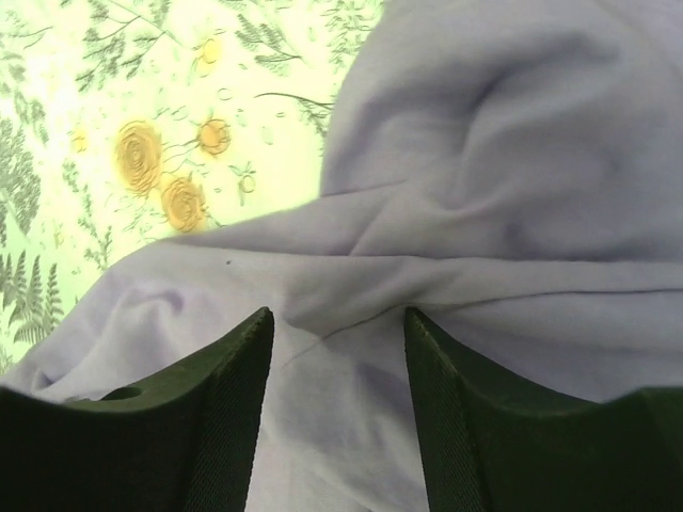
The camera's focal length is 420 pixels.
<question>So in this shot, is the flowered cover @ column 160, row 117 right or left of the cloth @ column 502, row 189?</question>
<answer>left</answer>
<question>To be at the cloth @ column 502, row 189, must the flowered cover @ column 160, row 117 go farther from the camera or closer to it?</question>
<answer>closer</answer>
